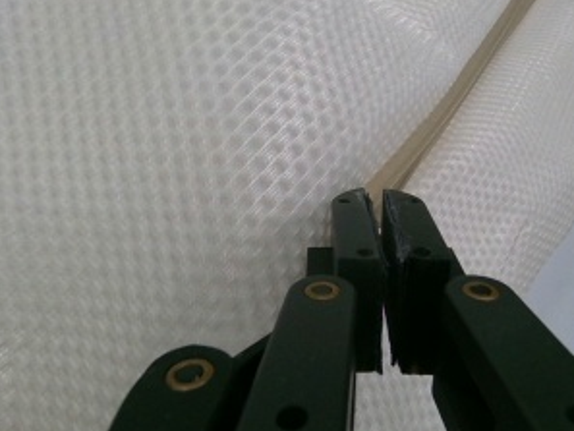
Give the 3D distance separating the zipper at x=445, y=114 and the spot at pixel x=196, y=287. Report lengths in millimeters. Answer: 123mm.
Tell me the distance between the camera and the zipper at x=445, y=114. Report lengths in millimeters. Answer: 173mm.
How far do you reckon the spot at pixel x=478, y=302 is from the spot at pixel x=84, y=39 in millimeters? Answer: 132mm.
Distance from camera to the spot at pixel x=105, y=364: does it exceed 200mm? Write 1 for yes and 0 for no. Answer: 0
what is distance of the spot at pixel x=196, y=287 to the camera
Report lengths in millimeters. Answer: 125mm.
